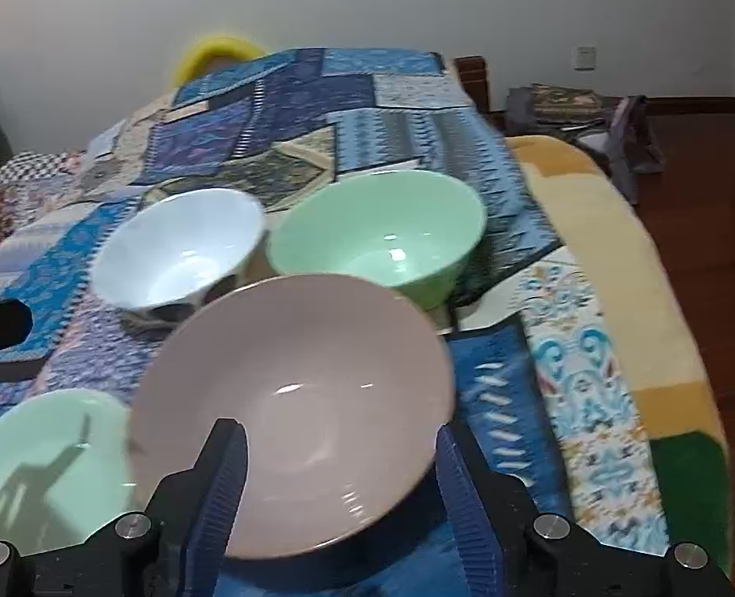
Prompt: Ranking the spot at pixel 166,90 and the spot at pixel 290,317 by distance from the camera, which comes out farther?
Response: spot at pixel 166,90

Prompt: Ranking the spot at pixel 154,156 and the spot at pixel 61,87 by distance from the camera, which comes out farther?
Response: spot at pixel 61,87

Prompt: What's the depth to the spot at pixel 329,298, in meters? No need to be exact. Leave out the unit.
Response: 0.27

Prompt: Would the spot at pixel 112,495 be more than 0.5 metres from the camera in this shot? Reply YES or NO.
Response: NO

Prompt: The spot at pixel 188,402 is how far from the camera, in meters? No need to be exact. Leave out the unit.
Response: 0.25

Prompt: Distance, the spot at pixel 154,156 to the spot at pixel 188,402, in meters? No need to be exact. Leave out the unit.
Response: 0.65

